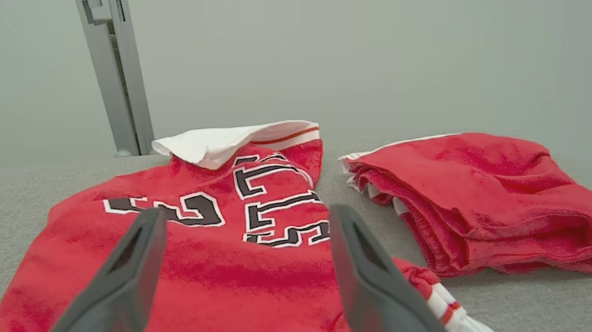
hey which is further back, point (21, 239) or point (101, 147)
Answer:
point (101, 147)
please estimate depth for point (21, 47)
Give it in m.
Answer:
0.623 m
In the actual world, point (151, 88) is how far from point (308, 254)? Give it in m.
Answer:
0.565 m
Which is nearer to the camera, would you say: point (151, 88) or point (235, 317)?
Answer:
point (235, 317)
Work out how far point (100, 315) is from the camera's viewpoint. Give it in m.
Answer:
0.071 m
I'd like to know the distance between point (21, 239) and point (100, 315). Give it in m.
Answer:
0.290 m
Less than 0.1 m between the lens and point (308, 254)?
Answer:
no
